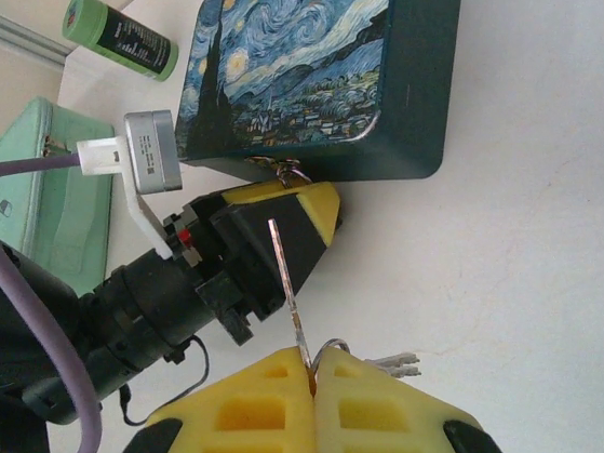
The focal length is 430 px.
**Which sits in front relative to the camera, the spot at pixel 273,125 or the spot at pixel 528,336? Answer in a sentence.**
The spot at pixel 528,336 is in front.

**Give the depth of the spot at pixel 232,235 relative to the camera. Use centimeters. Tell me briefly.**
Roughly 22 centimeters.

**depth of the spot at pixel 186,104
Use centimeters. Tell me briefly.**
30 centimeters, roughly.

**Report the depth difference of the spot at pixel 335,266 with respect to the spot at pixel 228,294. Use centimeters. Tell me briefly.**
7 centimeters, approximately.

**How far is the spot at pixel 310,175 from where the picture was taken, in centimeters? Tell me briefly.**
About 28 centimeters from the camera.

